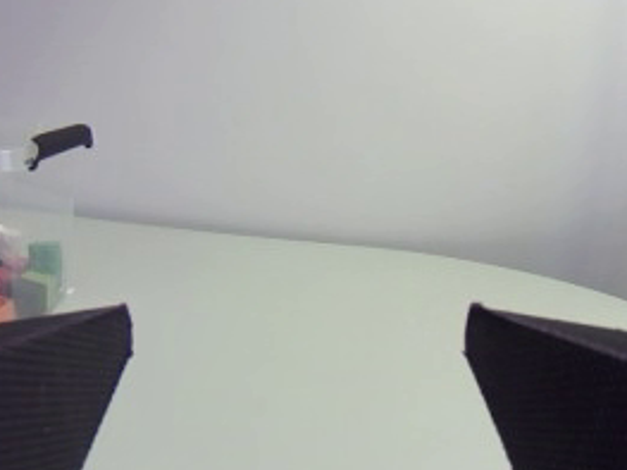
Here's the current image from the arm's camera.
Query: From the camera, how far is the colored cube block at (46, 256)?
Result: The colored cube block at (46, 256) sits about 45.6cm away.
